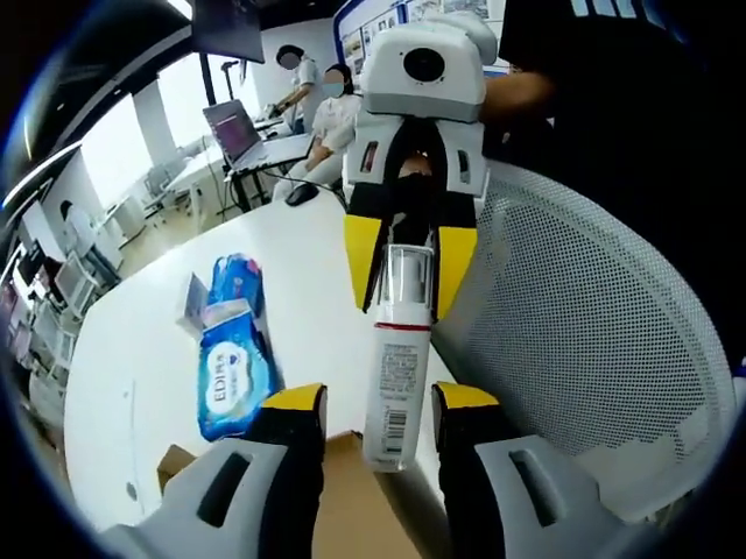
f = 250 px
### Can you estimate how wide the small spray bottle seen at (405, 280) actually is in meters? Reply in plain English.
For the small spray bottle seen at (405, 280), the width is 0.024 m.

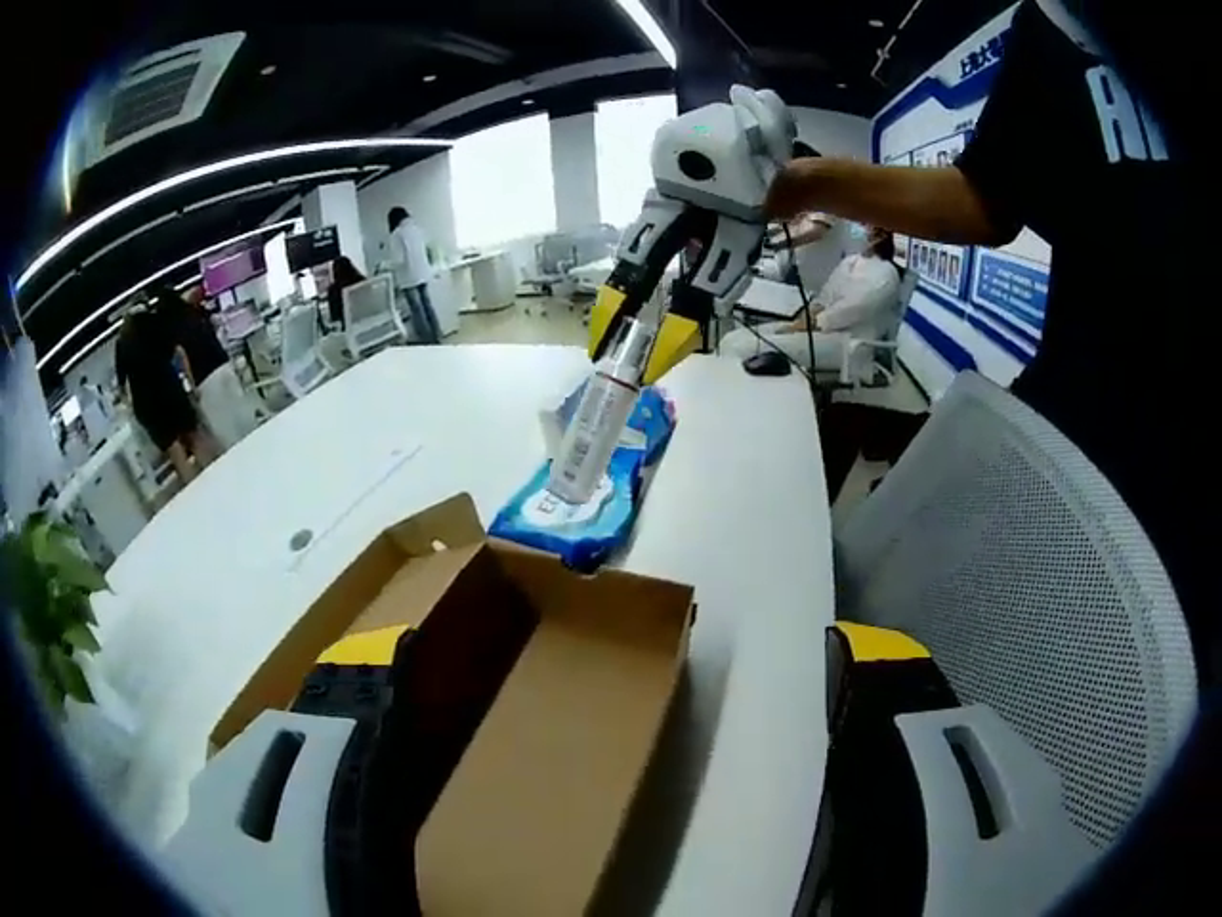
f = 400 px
### Can you estimate how wide the bottle seen at (608, 400) actually is in meters? Reply in plain English.
For the bottle seen at (608, 400), the width is 0.030 m.

